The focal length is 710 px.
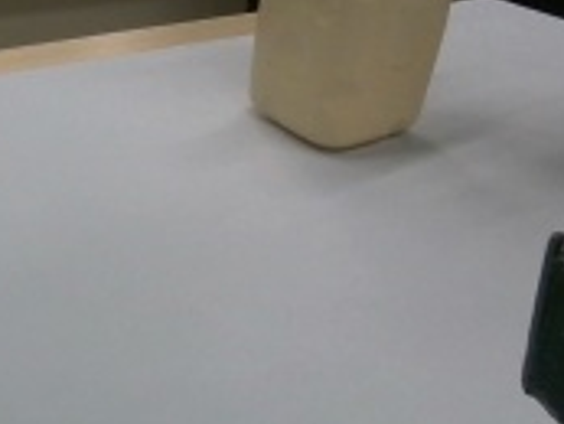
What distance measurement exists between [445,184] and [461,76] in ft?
0.56

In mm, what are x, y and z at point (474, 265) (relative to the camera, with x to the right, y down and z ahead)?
(81, 24, 334)

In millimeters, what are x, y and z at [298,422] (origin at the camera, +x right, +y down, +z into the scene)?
(4, 69, 237)

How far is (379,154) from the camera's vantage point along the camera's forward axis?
1.363 ft

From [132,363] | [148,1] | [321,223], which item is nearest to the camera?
[132,363]

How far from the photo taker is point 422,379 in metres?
0.27

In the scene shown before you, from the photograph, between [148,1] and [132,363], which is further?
[148,1]

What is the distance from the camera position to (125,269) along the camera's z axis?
28.9cm

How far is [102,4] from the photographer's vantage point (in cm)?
168.0

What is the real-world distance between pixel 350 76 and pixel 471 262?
0.11 metres

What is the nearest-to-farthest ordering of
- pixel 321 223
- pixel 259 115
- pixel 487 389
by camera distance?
pixel 487 389 → pixel 321 223 → pixel 259 115

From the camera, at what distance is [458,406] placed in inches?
10.12

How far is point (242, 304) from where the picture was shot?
0.925 feet

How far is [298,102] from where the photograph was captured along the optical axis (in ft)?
1.31

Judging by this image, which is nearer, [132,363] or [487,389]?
[132,363]

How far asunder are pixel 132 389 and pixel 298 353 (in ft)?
0.21

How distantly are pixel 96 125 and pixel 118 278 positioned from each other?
5.56 inches

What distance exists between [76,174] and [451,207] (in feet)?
0.62

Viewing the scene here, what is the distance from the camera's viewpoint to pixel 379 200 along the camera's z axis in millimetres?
370

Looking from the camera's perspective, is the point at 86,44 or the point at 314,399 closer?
the point at 314,399

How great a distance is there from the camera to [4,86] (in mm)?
422

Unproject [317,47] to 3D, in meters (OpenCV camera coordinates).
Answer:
(0.016, -0.085, 0.378)

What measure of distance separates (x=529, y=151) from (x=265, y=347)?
0.811 feet
